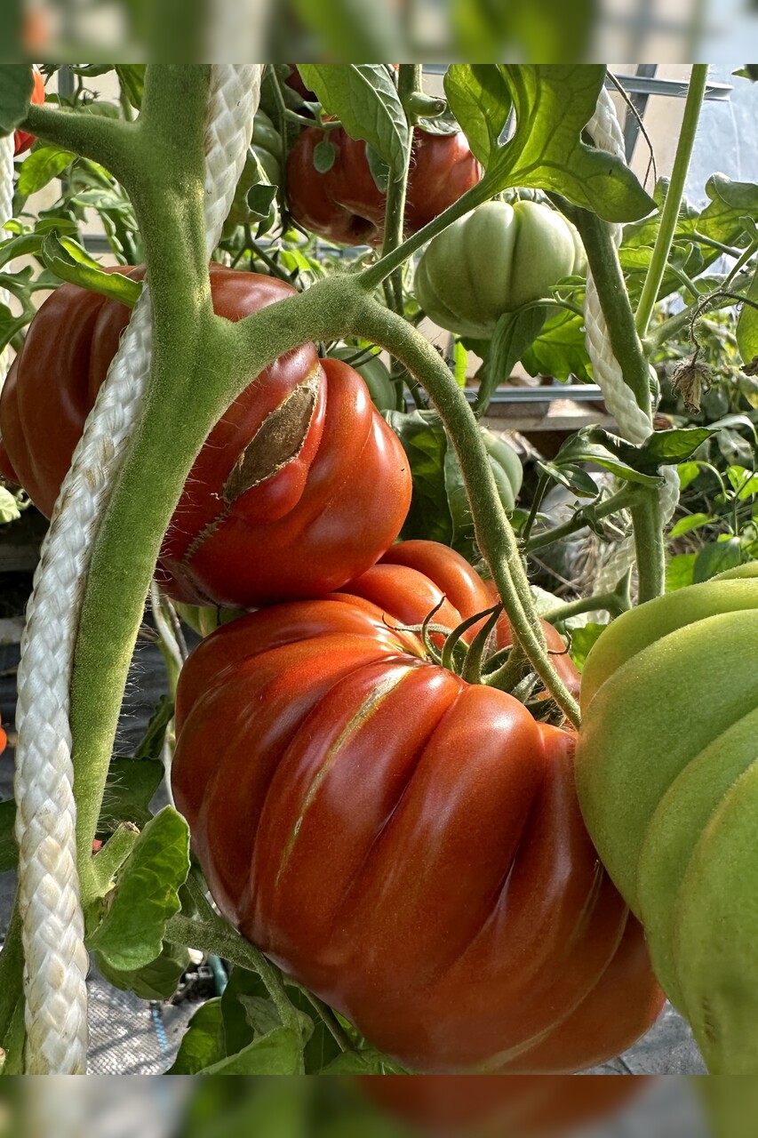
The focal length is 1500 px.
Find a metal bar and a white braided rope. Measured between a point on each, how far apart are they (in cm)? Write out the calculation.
Metal bar: pixel (640, 82), depth ≈ 129.4 cm
White braided rope: pixel (57, 637), depth ≈ 26.5 cm
Offset in the image plane ≈ 51.6 cm
Depth offset = 129.4 − 26.5 = 102.9 cm
Distance = √(offset in the image plane² + depth offset²) = √(51.6² + 102.9²) = 115.1 cm
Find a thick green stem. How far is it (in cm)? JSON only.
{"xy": [474, 484], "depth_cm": 33.3}
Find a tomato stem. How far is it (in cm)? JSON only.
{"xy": [673, 196], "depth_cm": 37.1}
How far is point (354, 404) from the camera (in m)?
0.36
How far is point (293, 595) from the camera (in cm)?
37.0
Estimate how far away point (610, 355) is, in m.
0.36
